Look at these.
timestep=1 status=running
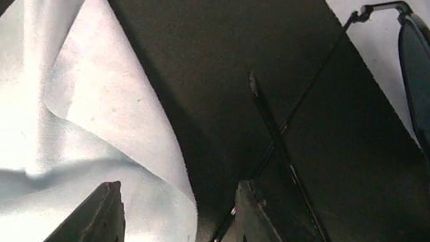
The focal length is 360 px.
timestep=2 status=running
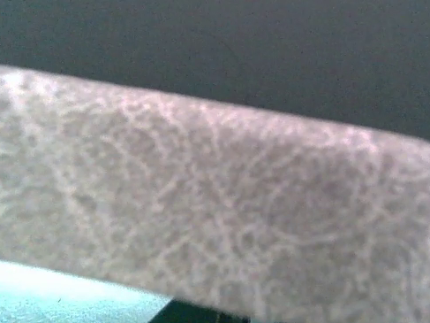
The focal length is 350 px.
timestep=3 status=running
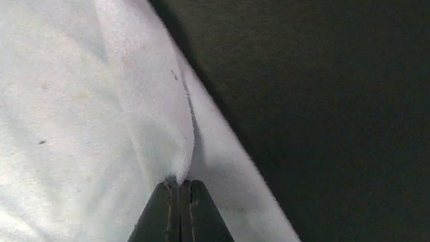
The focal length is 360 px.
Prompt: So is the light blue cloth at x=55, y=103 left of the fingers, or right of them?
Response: Left.

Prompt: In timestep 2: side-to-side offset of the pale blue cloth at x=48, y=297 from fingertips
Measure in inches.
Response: Left by 2.6 in.

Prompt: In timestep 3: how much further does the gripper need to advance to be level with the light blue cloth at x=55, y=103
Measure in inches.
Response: 0.6 in.

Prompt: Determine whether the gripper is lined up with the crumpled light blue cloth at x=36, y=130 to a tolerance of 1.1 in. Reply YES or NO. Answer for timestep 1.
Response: NO.

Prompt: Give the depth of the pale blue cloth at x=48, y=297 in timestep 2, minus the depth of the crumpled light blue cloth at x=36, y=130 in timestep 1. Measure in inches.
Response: -1.6 in.

